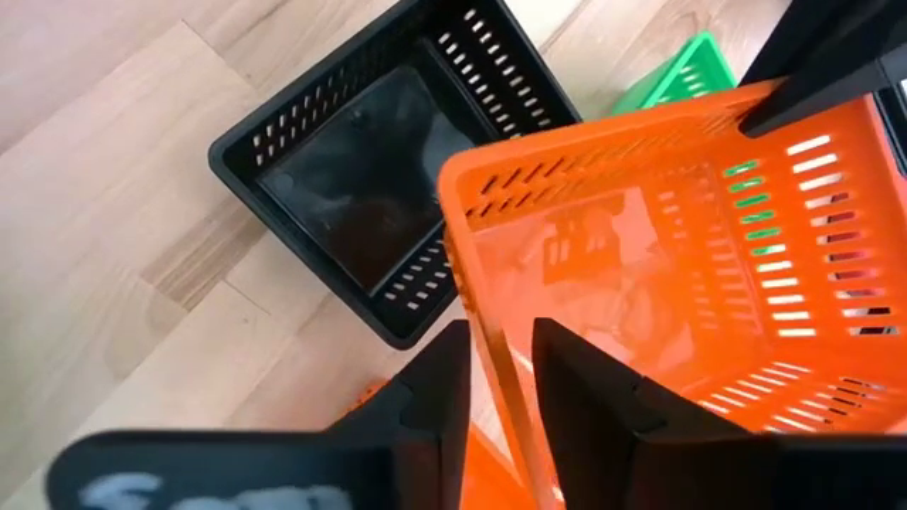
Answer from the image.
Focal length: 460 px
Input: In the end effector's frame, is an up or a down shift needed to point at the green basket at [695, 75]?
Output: To aim directly at the green basket at [695, 75], the end effector must shift, in its own frame, up.
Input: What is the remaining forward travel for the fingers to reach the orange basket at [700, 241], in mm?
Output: Looks like 90 mm.
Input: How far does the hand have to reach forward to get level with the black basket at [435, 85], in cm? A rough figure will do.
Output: Roughly 18 cm ahead of the tips.
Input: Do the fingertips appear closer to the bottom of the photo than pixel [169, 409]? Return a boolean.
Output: False.
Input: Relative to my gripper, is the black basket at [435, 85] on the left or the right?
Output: Left.
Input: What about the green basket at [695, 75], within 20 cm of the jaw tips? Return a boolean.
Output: False
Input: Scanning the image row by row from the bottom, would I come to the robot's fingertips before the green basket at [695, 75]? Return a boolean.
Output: True.
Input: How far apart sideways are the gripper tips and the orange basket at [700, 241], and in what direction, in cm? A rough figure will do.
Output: From here, 9 cm to the right.
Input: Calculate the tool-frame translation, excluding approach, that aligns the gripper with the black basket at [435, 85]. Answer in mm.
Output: You'd move 21 mm to the left and 55 mm up.
